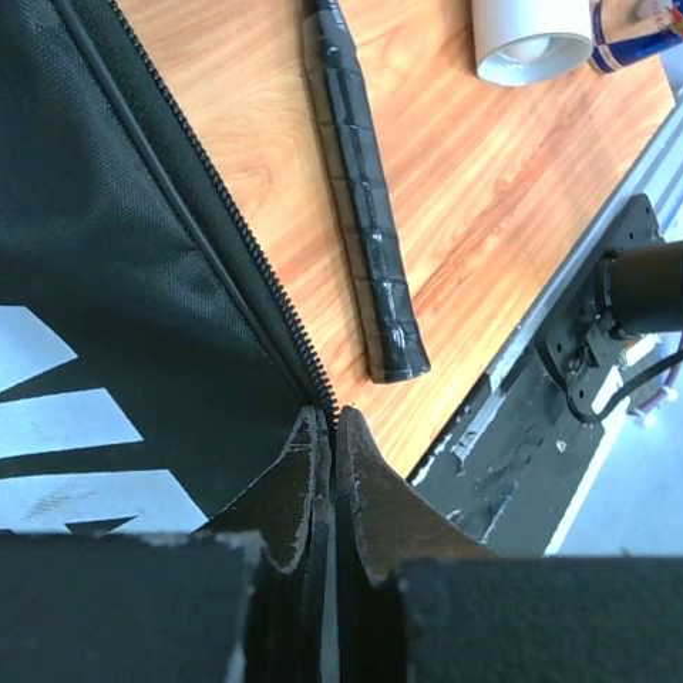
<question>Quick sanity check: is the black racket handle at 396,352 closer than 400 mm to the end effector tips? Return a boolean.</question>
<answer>true</answer>
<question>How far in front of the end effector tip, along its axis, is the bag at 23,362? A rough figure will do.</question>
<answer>3 cm</answer>
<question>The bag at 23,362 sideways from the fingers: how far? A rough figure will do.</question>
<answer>left by 9 cm</answer>
